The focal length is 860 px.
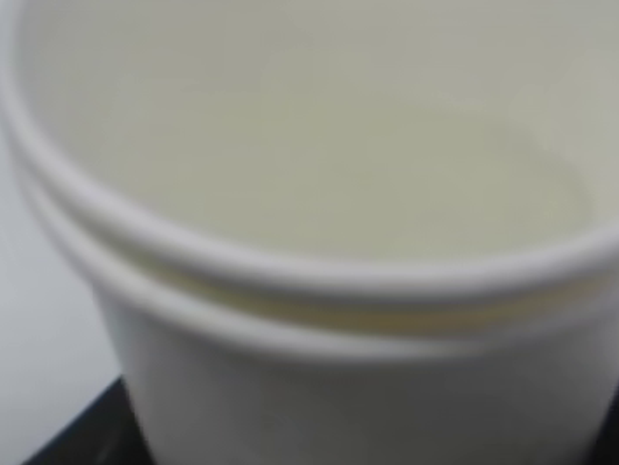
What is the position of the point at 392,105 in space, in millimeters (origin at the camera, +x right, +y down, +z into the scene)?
(12, -19, 125)

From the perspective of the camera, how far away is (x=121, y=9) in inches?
4.09

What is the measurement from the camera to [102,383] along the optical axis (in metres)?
0.20

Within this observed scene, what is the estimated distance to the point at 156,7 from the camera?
0.11 meters

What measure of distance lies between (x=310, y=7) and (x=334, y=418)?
6.3cm

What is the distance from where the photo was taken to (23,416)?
190 mm

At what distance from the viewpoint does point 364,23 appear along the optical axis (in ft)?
0.39

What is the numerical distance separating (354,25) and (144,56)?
0.095 ft

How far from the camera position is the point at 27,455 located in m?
0.18

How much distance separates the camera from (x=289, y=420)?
0.08 metres

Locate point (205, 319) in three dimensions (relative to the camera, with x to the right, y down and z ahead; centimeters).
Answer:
(-0.8, 0.7, 7.0)

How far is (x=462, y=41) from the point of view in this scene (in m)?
0.12

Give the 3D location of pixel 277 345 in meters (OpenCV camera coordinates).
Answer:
(-0.003, 0.009, 0.068)

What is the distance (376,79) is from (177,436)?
58 mm

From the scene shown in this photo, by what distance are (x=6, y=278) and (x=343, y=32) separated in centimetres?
14.2

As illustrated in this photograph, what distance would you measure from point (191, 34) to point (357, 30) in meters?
0.02

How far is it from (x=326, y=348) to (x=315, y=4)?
0.06 meters

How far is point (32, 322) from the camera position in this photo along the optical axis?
0.21 metres
